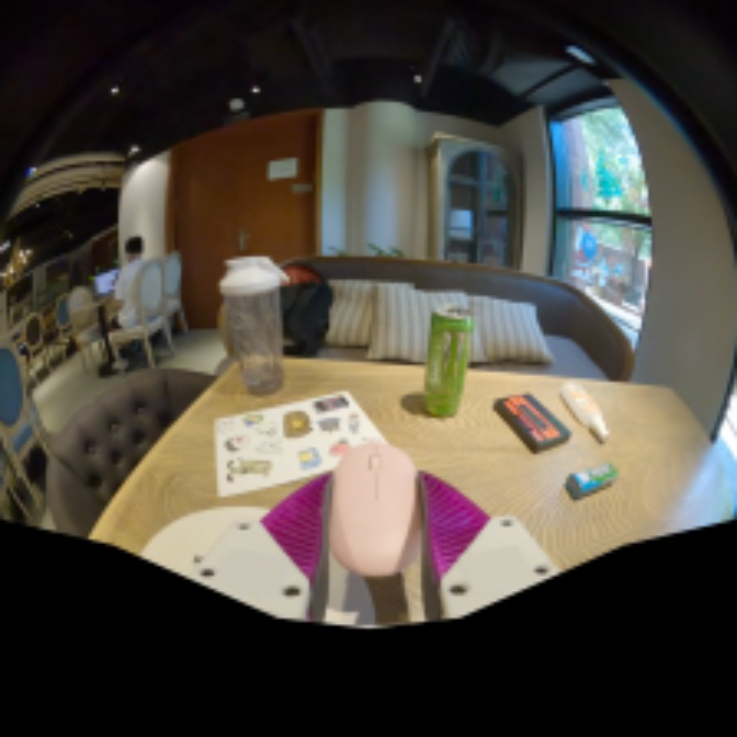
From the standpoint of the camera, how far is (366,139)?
7.063ft

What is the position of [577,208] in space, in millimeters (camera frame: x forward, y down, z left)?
(1410, -1159, -1520)

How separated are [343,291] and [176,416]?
38.63 inches

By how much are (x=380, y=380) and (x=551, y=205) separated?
87.81 inches

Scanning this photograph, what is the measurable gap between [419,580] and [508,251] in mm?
2744

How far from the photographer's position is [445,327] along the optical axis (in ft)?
1.135

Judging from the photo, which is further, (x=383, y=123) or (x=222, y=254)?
(x=222, y=254)

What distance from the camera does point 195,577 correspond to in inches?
2.20

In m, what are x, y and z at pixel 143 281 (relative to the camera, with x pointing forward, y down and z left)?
(1.759, -0.727, 1.899)

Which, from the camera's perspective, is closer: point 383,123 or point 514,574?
point 514,574

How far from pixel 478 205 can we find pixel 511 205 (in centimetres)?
35.4

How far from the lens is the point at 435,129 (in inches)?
81.08

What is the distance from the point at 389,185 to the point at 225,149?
6.373 ft

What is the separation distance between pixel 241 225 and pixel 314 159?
1032 millimetres

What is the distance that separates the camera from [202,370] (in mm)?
2149

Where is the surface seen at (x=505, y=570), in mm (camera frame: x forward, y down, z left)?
(63, 62, -42)

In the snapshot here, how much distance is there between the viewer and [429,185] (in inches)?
88.57

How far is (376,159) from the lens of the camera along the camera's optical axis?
224.4cm

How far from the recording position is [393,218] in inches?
98.15

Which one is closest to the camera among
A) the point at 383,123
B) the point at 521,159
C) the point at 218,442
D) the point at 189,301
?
the point at 218,442

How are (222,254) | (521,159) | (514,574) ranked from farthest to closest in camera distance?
1. (222,254)
2. (521,159)
3. (514,574)

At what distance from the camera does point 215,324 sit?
9.980 ft

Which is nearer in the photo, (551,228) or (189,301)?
(551,228)
